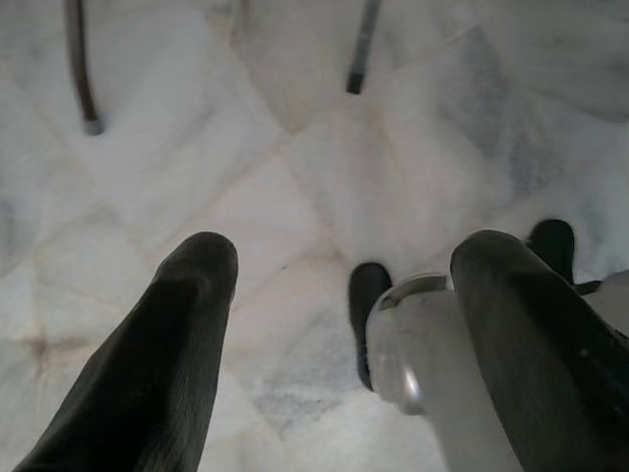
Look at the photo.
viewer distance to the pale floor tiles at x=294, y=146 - 601 mm
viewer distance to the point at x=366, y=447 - 614 mm
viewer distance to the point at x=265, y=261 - 607 mm
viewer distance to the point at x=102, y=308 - 612 mm
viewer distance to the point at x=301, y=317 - 609 mm
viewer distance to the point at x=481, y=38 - 598 mm
